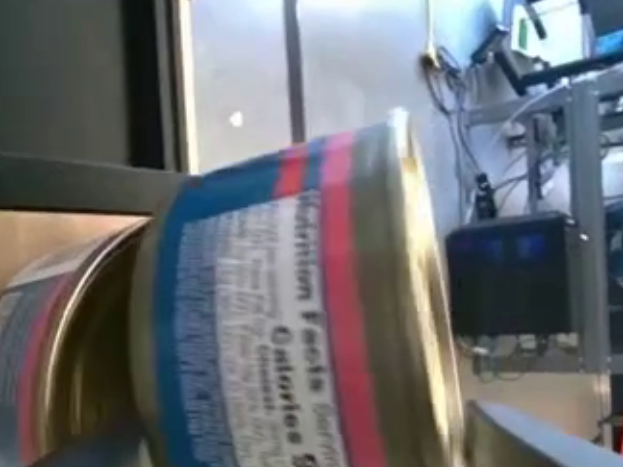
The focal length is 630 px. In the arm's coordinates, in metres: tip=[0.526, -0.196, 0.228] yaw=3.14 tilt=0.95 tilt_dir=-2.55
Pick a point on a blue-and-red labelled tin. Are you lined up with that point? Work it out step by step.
Blue-and-red labelled tin: at (297, 360)
Going straight down, the gripper lands at: (317, 426)
Gap right in the image ≈ -0.016 m
Gap up in the image ≈ 0.010 m
Image right, in the arm's axes = (cos(yaw), sin(yaw)) = (cos(3.14), sin(3.14)) = (-1.000, 0.002)
Image up, in the arm's axes = (-sin(yaw), cos(yaw)) = (-0.002, -1.000)
Move = gap right × image right + gap up × image up = -0.016 × (-1.000, 0.002) + 0.010 × (-0.002, -1.000) = (0.016, -0.010) m
Target = tip + move = (0.526, -0.196) + (0.016, -0.010) = (0.542, -0.206) m
Length of the move = √(0.016² + (-0.010)²) = 0.019 m
Lined up (within 0.02 m)? 0.019 < 0.02, so yes
